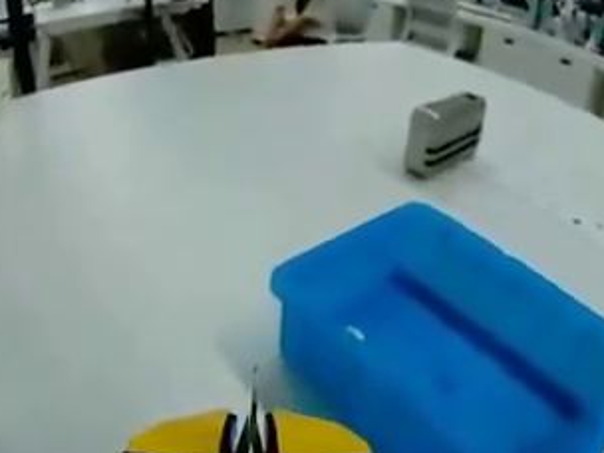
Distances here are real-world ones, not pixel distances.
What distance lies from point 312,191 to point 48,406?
26.2cm

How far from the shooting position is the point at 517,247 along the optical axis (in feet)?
1.042

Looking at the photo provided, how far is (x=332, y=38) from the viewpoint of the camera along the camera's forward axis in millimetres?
2202

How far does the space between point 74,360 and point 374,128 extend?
1.362ft

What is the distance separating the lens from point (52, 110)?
49.2 centimetres

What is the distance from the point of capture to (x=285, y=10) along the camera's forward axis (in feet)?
7.184

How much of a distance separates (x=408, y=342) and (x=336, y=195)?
160 millimetres

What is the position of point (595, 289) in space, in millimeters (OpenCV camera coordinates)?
(241, 53, 280)

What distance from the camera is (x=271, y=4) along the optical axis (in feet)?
13.014

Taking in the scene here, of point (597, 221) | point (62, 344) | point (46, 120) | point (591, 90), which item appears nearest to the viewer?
point (62, 344)

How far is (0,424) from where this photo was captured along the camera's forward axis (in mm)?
152

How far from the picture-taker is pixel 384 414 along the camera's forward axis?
6.42 inches

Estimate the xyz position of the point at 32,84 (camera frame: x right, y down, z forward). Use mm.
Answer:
(-556, -297, 712)

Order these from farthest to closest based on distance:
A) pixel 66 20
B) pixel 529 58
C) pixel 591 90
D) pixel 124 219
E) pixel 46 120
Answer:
pixel 529 58, pixel 591 90, pixel 66 20, pixel 46 120, pixel 124 219

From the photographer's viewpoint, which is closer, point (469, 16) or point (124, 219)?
point (124, 219)

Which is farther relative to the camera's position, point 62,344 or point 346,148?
point 346,148

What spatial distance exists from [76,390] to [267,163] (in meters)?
0.272

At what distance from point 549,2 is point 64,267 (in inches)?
231.37

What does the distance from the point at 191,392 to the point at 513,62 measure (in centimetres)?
271.5

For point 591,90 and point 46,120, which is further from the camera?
point 591,90

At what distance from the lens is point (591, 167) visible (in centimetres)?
48.2

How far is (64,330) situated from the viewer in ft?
0.687

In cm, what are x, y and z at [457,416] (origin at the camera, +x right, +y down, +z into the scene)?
(8.3, 9.7, 19.2)
